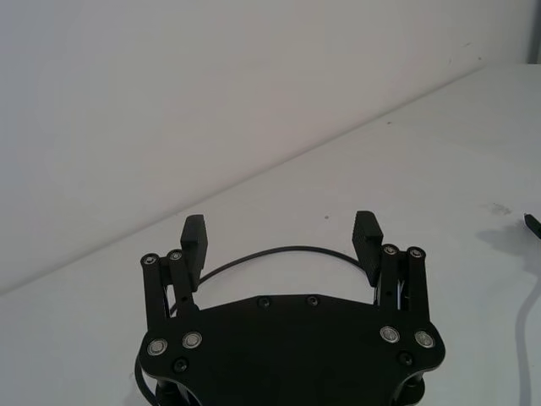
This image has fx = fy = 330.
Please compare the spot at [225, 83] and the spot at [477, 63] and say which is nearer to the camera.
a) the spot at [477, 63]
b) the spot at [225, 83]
b
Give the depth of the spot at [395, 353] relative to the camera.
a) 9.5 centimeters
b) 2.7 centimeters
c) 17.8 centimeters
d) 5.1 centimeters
a
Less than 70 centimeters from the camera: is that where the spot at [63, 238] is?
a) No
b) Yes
b
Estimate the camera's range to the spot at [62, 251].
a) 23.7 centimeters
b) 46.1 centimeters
b
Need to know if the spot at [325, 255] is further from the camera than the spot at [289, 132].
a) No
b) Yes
a
